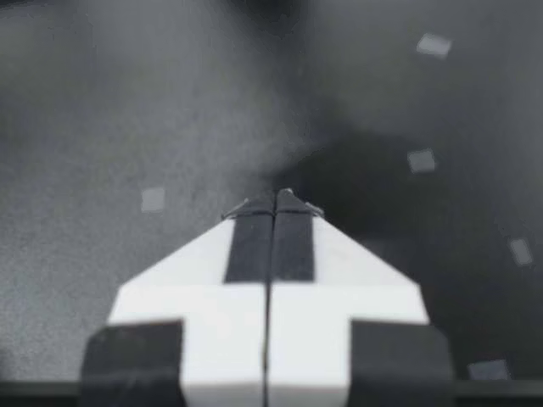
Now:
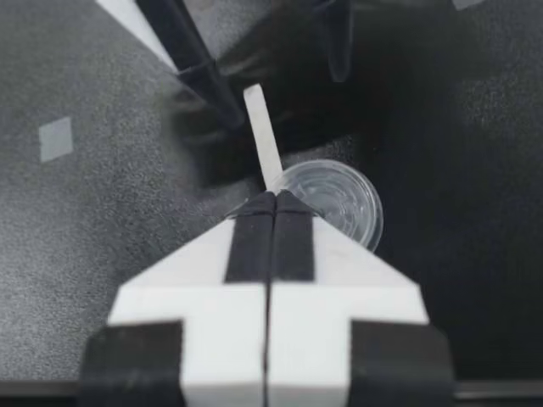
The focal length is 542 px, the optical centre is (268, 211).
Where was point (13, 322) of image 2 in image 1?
[107, 305]
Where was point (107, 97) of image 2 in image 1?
[191, 180]
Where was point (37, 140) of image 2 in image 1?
[140, 199]
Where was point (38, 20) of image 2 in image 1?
[151, 126]
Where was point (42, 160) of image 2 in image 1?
[140, 212]
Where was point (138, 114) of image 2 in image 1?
[210, 194]
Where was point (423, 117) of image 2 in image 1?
[383, 226]
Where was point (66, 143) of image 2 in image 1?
[159, 203]
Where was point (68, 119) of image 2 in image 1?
[163, 188]
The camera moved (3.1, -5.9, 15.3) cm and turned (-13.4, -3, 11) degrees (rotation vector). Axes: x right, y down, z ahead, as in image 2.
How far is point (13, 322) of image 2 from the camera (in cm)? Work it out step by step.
Same point in image 1: (107, 305)
Lens distortion: small
Corrected for the turn = (107, 305) rotated by (13.4, 3, -11) degrees = (148, 203)
Parallax in x = 148 - 13 = 135 px
Pixels from centre = 148 - 268 = -120 px
Depth = (focal length * move right - pixels from centre * move ahead) / parallax = (542 * 3.1 - (-120) * 15.3) / 135 = (1680.2 - (-1836)) / 135 = 3516.2 / 135 = 26.0 cm
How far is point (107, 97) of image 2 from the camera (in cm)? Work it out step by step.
Same point in image 1: (191, 180)
Lens distortion: small
Corrected for the turn = (191, 180) rotated by (13.4, 3, -11) degrees = (200, 63)
Parallax in x = 200 - 107 = 93 px
Pixels from centre = 200 - 268 = -68 px
Depth = (focal length * move right - pixels from centre * move ahead) / parallax = (542 * 3.1 - (-68) * 15.3) / 93 = (1680.2 - (-1040.4)) / 93 = 2720.6 / 93 = 29.3 cm
